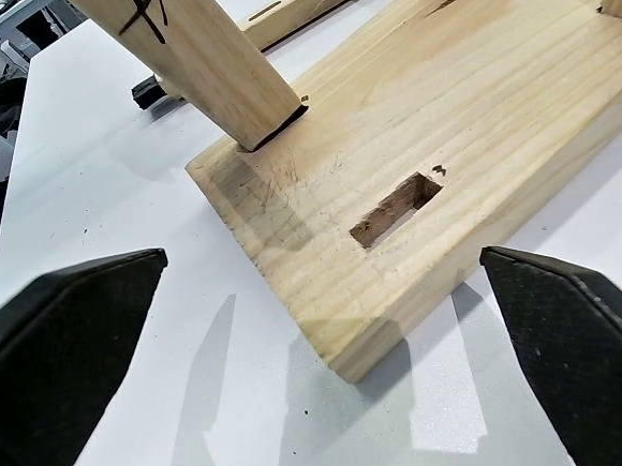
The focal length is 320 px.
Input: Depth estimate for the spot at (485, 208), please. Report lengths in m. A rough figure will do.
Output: 0.10 m
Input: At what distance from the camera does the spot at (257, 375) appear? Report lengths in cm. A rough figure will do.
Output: 13 cm
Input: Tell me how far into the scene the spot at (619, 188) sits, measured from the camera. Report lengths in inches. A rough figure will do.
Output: 5 in
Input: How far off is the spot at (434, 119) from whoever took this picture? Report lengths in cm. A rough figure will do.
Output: 12 cm
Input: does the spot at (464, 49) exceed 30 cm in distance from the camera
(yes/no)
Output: No
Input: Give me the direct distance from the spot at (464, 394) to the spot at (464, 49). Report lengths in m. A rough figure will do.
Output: 0.13 m
